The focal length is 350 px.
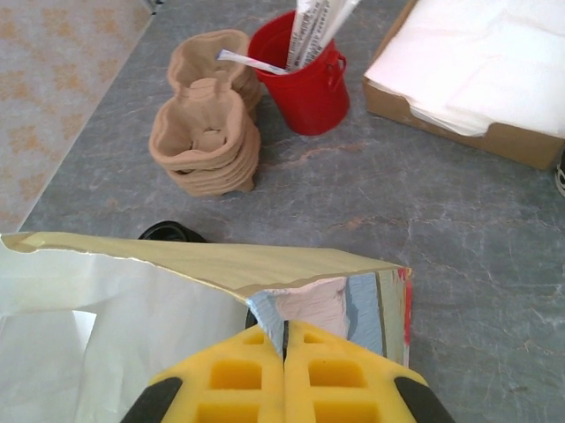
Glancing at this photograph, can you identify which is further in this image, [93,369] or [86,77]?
[86,77]

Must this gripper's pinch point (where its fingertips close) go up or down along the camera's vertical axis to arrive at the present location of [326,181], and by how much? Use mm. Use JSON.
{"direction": "up", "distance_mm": 69}

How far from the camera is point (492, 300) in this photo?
31.9 cm

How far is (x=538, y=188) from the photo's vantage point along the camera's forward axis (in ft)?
1.12

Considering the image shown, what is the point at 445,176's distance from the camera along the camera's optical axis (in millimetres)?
377

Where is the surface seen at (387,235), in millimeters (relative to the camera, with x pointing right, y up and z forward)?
(110, -29, 375)

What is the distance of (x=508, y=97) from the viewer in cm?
33.7

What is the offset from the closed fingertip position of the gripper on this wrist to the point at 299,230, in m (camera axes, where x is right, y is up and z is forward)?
(0.016, 0.009, 0.319)

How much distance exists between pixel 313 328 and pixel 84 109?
0.79m

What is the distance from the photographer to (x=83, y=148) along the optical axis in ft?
2.02

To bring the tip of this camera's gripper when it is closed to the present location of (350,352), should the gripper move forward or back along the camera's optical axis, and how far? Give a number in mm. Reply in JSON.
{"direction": "back", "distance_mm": 21}

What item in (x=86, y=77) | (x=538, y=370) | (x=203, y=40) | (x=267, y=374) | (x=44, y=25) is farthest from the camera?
(x=86, y=77)

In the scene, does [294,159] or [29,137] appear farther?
[29,137]

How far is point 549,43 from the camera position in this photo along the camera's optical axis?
1.134 feet

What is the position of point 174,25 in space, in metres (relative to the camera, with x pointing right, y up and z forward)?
(-0.216, 0.353, 0.661)

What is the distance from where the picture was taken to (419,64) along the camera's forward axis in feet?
1.26

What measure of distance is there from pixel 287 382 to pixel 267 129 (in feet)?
1.47

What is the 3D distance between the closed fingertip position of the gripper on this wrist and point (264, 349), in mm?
21

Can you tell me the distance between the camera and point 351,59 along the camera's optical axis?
0.48 meters

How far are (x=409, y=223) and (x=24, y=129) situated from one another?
2.254 ft

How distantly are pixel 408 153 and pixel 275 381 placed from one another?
1.249ft

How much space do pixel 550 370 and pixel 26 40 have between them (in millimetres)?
857

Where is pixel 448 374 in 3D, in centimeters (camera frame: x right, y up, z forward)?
(14.8, -15.0, 31.0)

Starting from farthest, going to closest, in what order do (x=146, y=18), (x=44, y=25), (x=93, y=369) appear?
(x=146, y=18), (x=44, y=25), (x=93, y=369)

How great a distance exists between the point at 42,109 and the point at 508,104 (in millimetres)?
751

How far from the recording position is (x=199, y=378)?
0.06 meters

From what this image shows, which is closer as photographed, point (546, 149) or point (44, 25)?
point (546, 149)
